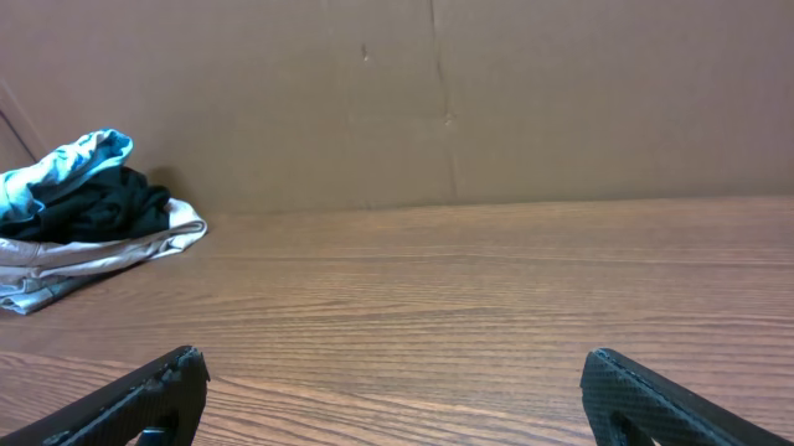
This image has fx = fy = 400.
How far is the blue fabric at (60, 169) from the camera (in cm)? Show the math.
Physical size ≈ 6.1 cm
Opposite edges: (52, 151), (71, 190)
Size in pixels = √((71 − 52)² + (190 − 151)²) = 43 px
Distance from the camera = focal length × physical size ÷ size in pixels = 400 × 6.1 ÷ 43 = 56.7 cm
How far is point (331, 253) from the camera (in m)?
0.559
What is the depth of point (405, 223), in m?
0.610
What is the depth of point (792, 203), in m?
0.485
